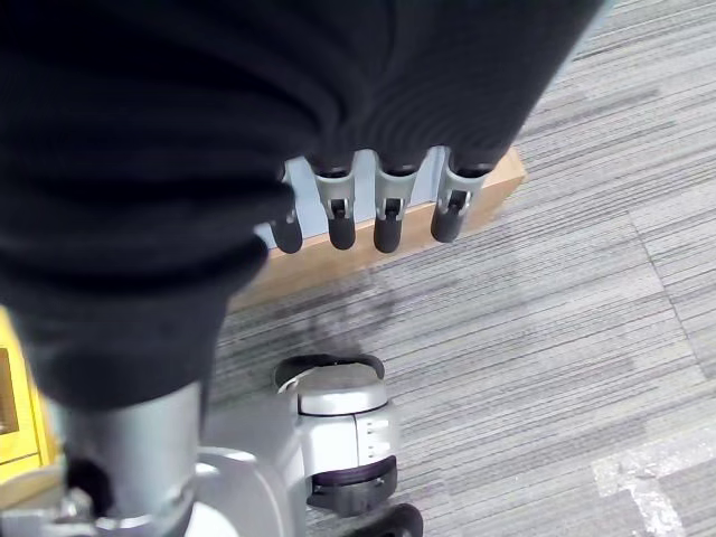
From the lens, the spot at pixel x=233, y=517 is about 16.0 centimetres away.
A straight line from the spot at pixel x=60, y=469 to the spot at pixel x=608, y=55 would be 91.9 centimetres long.
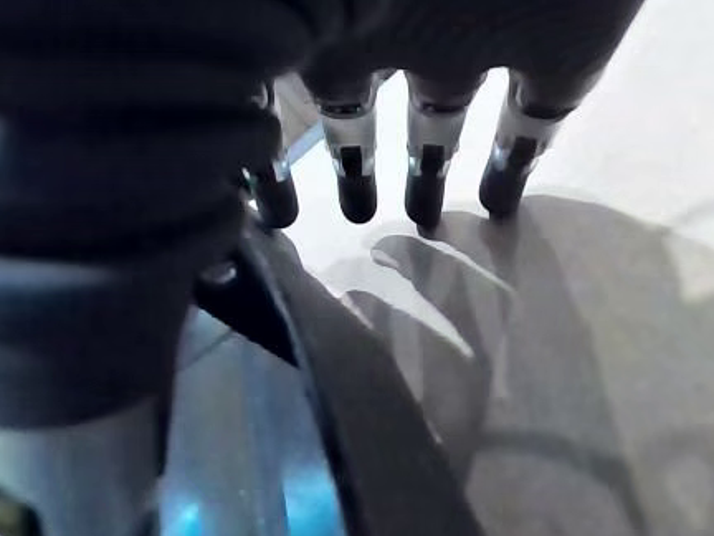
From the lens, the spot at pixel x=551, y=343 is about 12.6 centimetres away.
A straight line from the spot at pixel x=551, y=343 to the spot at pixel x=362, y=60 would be 8.0 centimetres long.
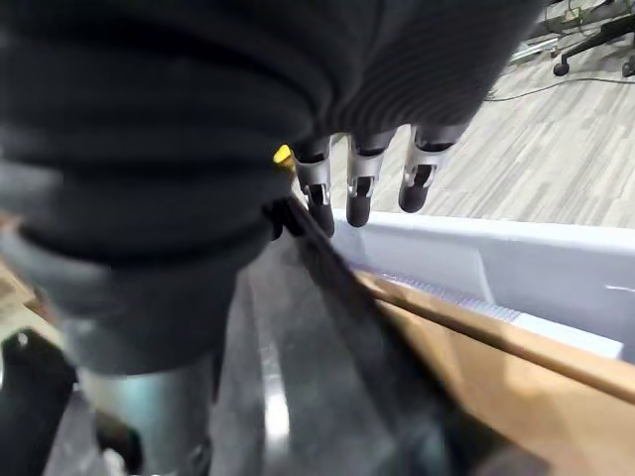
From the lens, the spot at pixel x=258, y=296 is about 17.2 centimetres away.
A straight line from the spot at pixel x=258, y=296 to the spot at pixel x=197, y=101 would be 13.0 centimetres long.
